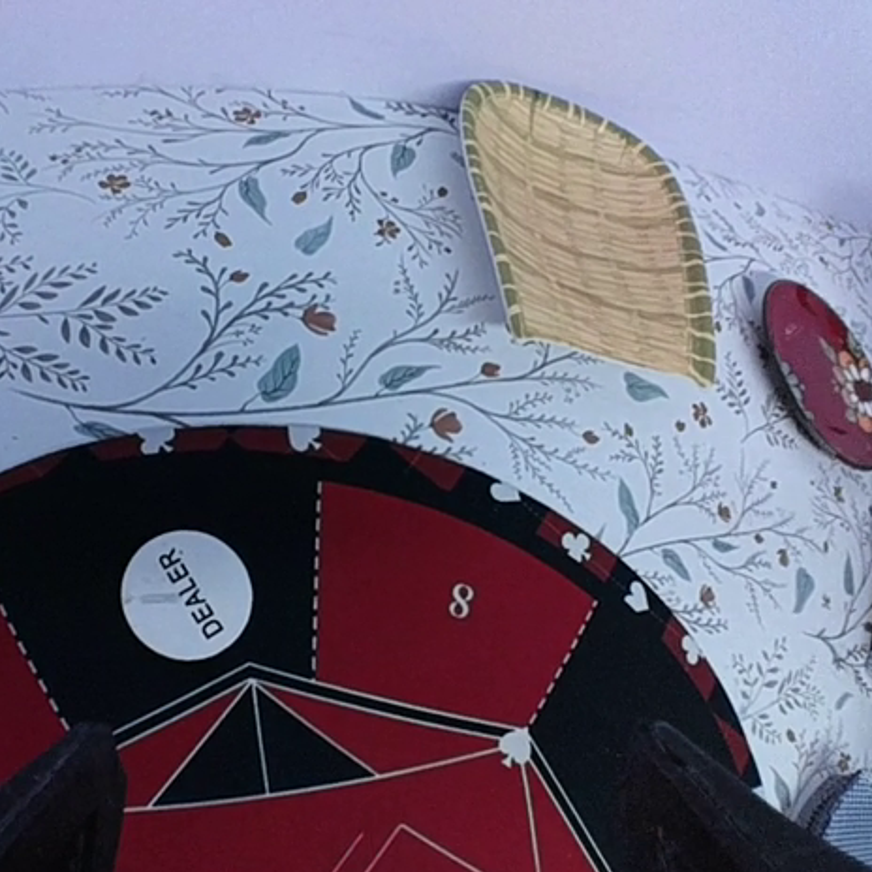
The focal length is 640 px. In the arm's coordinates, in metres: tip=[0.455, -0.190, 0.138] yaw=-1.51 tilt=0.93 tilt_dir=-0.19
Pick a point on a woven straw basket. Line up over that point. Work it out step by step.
Woven straw basket: at (591, 230)
Where the gripper would land: (260, 742)
Gap right in the image ≈ 0.181 m
Gap up in the image ≈ 0.282 m
Image right, in the arm's axes = (cos(yaw), sin(yaw)) = (cos(-1.51), sin(-1.51)) = (0.061, -0.998)
Image up, in the arm's axes = (-sin(yaw), cos(yaw)) = (0.998, 0.061)
Move = gap right * image right + gap up * image up = 0.181 * (0.061, -0.998) + 0.282 * (0.998, 0.061) = (0.292, -0.163) m
Goal = tip + move = (0.455, -0.190) + (0.292, -0.163) = (0.747, -0.353) m
Length of the move = sqrt(0.292^2 + (-0.163)^2) = 0.334 m
Already lined up (within 0.02 m)? 0.334 >= 0.02, so no
